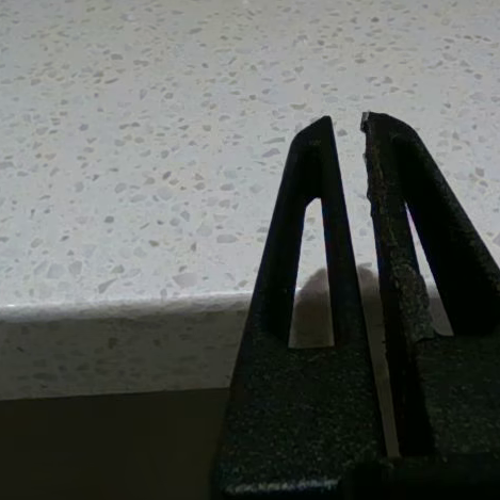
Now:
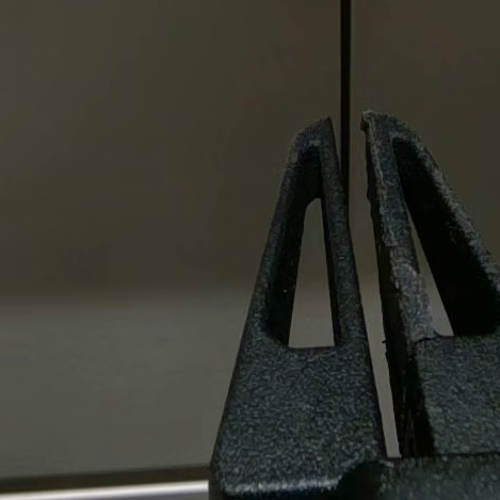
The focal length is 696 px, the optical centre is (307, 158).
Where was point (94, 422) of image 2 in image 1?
out of view
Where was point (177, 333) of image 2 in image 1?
out of view
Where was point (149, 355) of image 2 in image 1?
out of view
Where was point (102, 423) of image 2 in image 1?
out of view
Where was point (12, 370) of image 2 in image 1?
out of view
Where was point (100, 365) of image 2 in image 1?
out of view
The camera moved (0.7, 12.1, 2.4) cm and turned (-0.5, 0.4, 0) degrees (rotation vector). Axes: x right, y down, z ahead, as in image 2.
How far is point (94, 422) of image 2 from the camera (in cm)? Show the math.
In image 1: out of view, so can't triangulate
Depth by eye ≈ 33.2 cm
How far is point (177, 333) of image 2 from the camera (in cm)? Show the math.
In image 1: out of view, so can't triangulate
Depth by eye ≈ 30.2 cm
